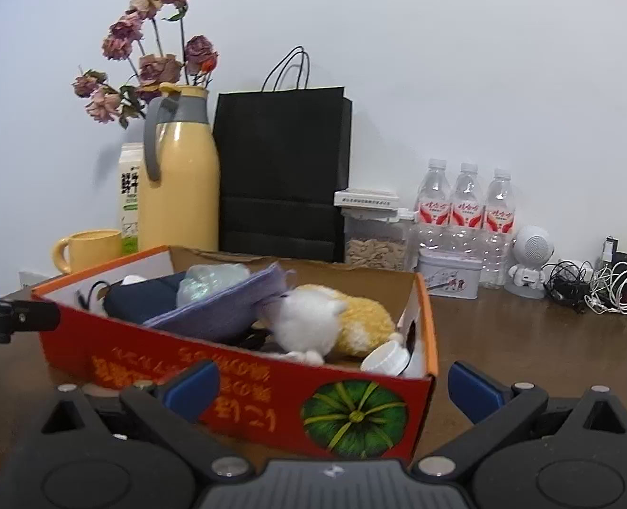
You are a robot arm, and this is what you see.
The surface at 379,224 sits 21.9 inches from the camera.
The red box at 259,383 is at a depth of 7.4 inches.
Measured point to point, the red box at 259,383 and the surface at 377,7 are 29.1 inches apart.
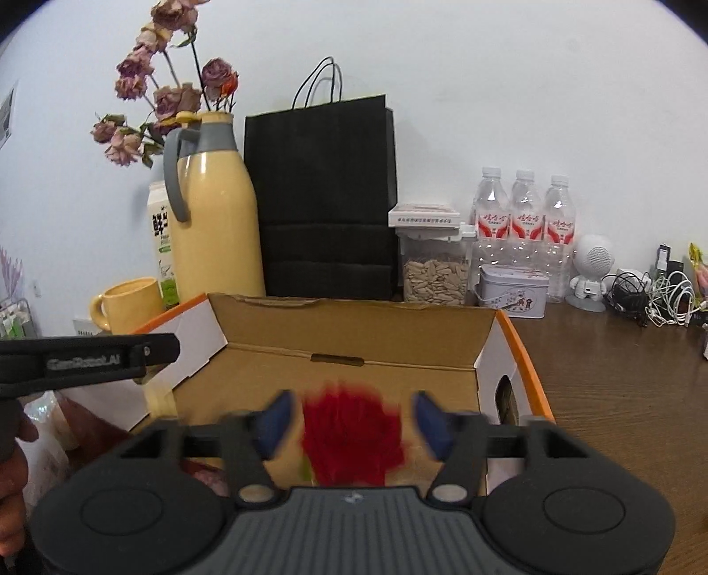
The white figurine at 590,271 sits 18.6 inches from the camera.
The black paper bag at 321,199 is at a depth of 19.3 inches.
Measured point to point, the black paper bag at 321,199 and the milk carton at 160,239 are 11.8 inches apart.
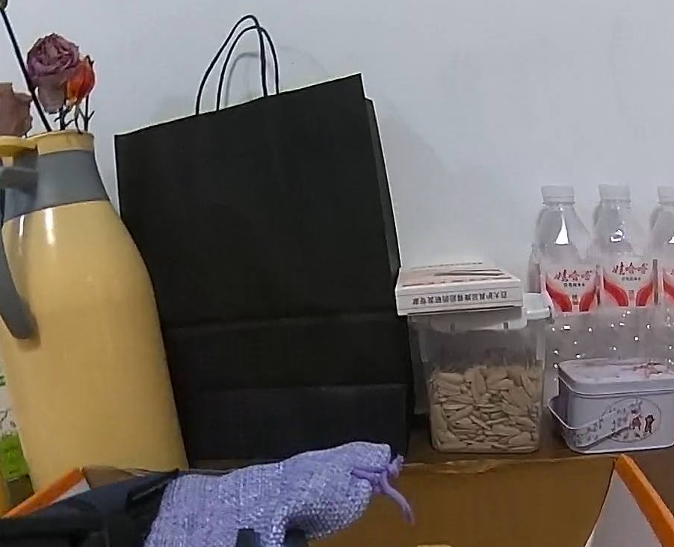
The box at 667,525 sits 7.1 inches from the camera.
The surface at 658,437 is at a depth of 16.2 inches.
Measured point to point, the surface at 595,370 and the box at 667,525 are 11.2 inches apart.
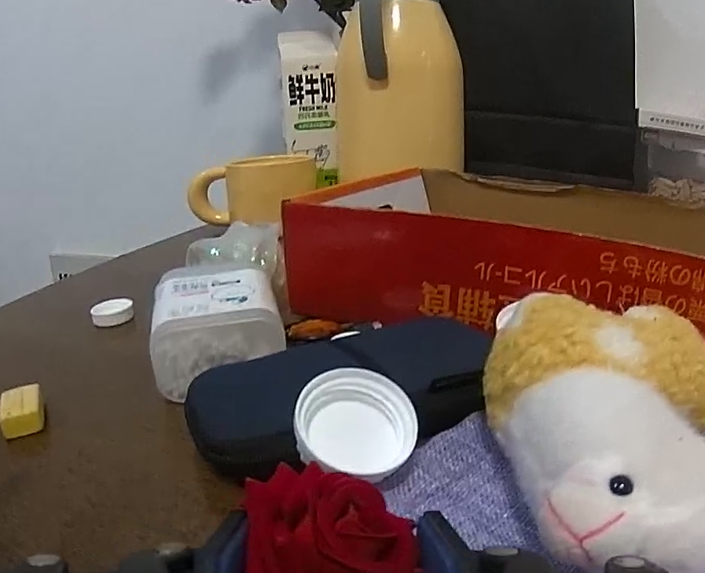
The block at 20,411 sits 9.4 inches from the camera.
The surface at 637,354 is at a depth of 7.0 inches.
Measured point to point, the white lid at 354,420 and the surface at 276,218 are 16.7 inches apart.
